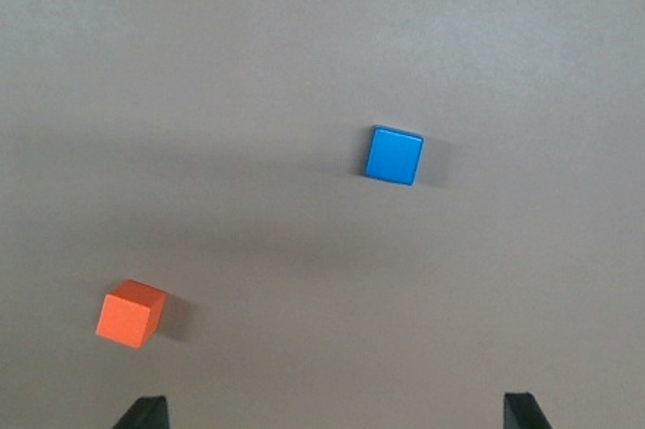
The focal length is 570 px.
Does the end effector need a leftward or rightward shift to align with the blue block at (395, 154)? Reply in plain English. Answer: In this image, the blue block at (395, 154) sits on the gripper's right.
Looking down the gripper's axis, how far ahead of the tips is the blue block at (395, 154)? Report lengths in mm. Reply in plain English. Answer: To be level with the blue block at (395, 154), the gripper must still advance 414 mm.
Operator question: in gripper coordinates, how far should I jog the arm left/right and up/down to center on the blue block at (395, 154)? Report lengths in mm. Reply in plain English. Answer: The alignment correction needed for the blue block at (395, 154) in the gripper's frame is 35 mm to the right and 55 mm up.
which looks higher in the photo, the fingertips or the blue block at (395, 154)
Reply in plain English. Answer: In the photo, the blue block at (395, 154) appears higher than the fingertips.
